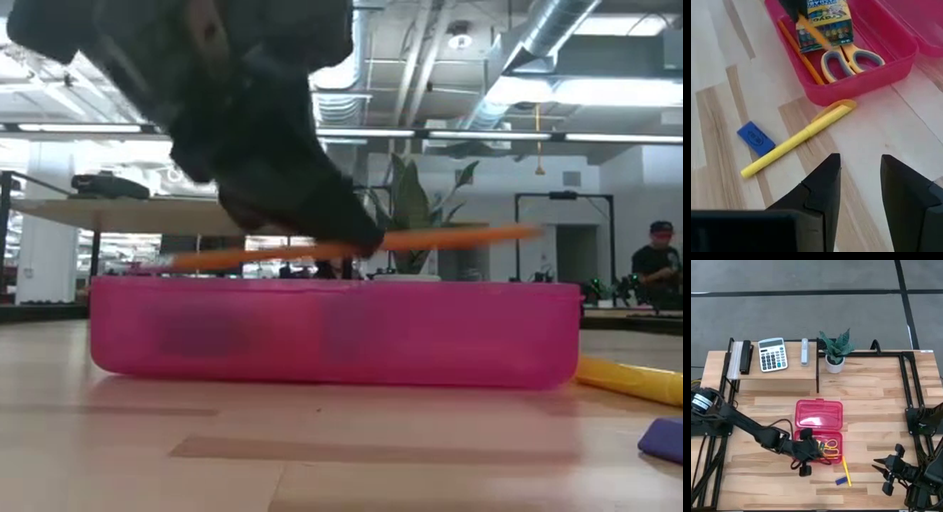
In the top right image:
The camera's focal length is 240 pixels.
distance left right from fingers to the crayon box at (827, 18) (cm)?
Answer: left by 2.3 centimetres
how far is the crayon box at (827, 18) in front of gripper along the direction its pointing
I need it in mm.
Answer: 227 millimetres
